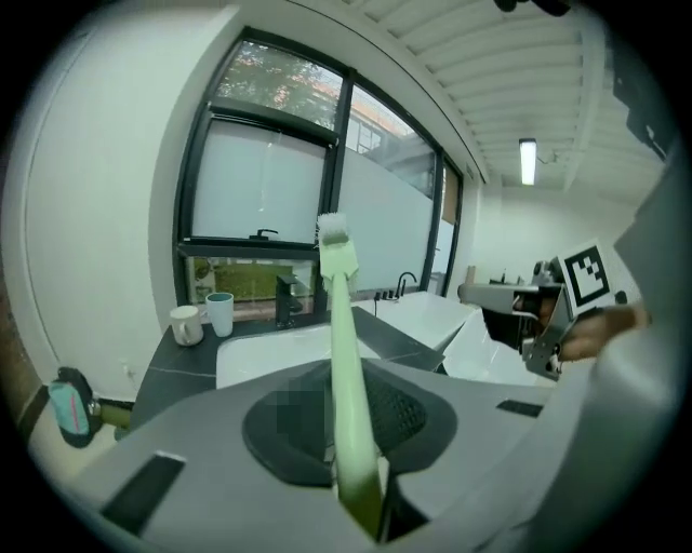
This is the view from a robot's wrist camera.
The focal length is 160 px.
farther from camera: the point at column 317, row 153 or the point at column 486, row 225?
point at column 486, row 225
Give the depth of the point at column 464, row 322 relative to the camera. (in meters) Number only.
1.42
If I'm looking through this camera, how far away is the point at column 307, row 164? (in meters) Number only.
1.14
which of the point at column 416, row 261 and the point at column 473, row 254 does the camera see from farther away
point at column 473, row 254
How far off is the point at column 319, row 204 from whoever took this picture? (in meters) Number only.
1.28
Straight-line distance, the point at column 486, row 225 to the point at column 473, row 254? (in meters) Number only.
0.91
